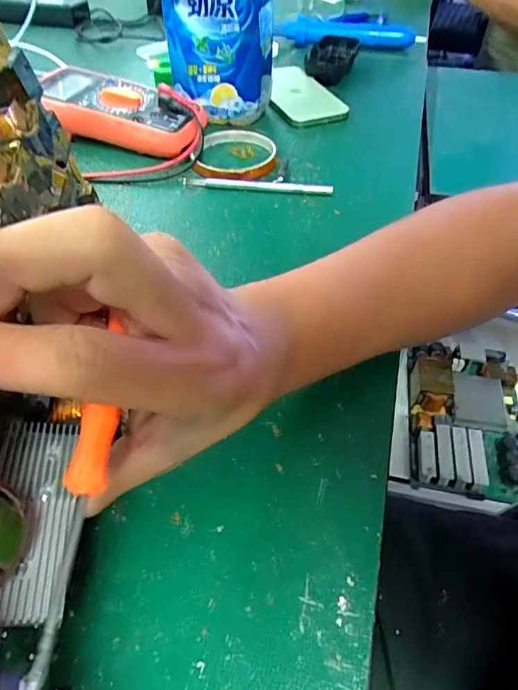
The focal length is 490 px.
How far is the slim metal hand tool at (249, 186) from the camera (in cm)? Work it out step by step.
Edges: (182, 181), (333, 190)
Real span across the line of sight ≈ 13.3 cm
Apparent span = √((333 − 182)² + (190 − 181)²) = 151 px
Distance = focal length × real span / apparent span = 490 × 13.3 / 151 = 43.2 cm
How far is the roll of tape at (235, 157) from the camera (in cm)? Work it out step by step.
Edges: (197, 158), (276, 164)
Real span across the line of sight ≈ 7.4 cm
Apparent span = √((276 − 197)² + (164 − 158)²) = 79 px
Distance = focal length × real span / apparent span = 490 × 7.4 / 79 = 45.9 cm
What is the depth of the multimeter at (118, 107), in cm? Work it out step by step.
Edges: (41, 85), (198, 127)
Real span across the line of sight ≈ 16.2 cm
Apparent span = √((198 − 41)² + (127 − 85)²) = 163 px
Distance = focal length × real span / apparent span = 490 × 16.2 / 163 = 48.7 cm
